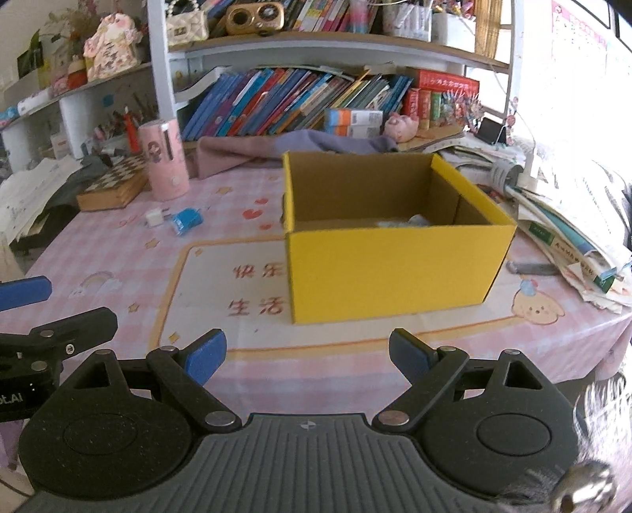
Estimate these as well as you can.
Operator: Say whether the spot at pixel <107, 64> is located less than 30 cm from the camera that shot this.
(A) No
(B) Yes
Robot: (A) No
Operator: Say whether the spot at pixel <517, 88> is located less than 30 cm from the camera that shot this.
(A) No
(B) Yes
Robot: (A) No
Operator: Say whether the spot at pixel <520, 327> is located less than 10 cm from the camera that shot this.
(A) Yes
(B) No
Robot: (B) No
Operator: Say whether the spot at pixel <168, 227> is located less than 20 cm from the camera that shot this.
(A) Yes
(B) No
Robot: (B) No
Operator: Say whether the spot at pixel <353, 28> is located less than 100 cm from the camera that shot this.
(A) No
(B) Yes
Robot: (B) Yes
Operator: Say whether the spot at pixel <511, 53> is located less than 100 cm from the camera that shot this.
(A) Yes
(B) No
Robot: (A) Yes
